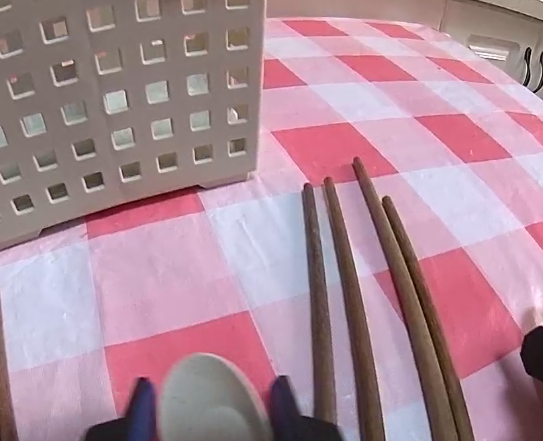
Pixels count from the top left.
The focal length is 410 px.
How far into the scene is pixel <203, 195>, counting from the camera? Answer in millimetres. Roughly is fine. Leave out the unit.
203

How far from the camera would you say pixel <205, 280> is? Answer in millimetres. Roughly is fine. Leave out the unit.
165

depth from camera for pixel <492, 312>
Answer in millimetres. Roughly is fine. Leave out the unit.
166

Depth reading at pixel <282, 431>? Answer in millimetres. Roughly is fine. Leave out the unit.
95

Which is closer: pixel <370, 291>, pixel <371, 361>?
pixel <371, 361>

